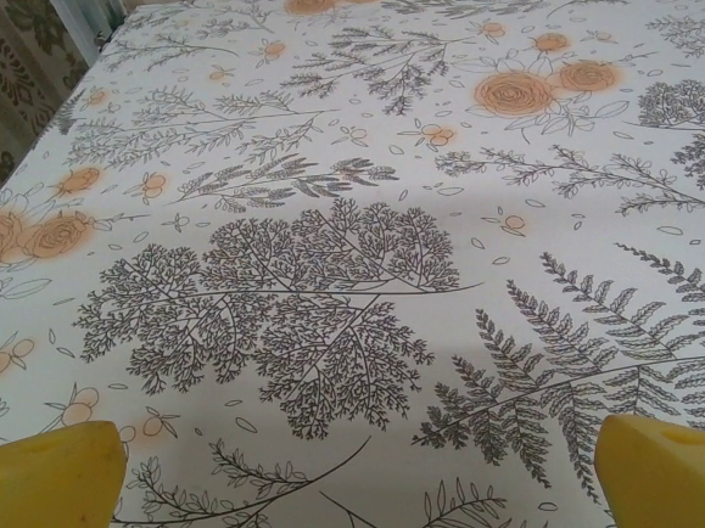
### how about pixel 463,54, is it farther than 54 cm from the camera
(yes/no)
no

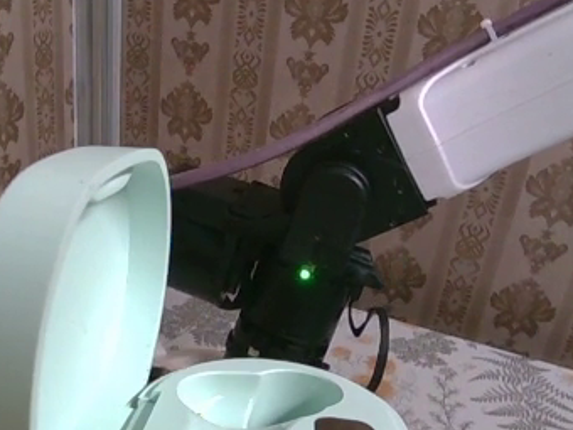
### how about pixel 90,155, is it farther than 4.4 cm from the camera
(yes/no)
yes

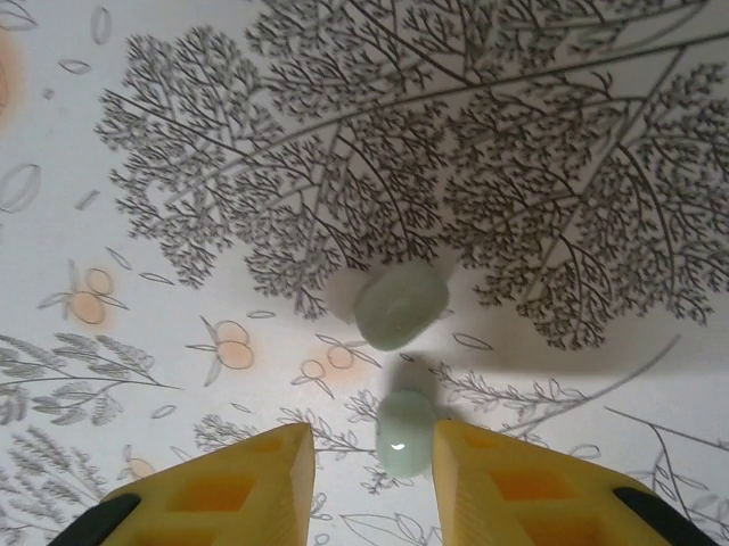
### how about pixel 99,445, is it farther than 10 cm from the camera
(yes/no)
yes

